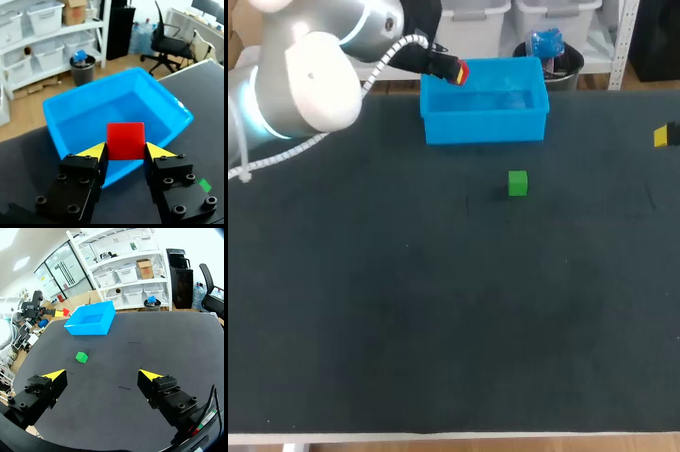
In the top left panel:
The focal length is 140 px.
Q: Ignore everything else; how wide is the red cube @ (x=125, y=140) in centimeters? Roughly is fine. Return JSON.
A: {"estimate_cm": 3}
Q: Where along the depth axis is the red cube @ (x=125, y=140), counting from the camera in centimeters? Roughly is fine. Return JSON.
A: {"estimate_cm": 12}
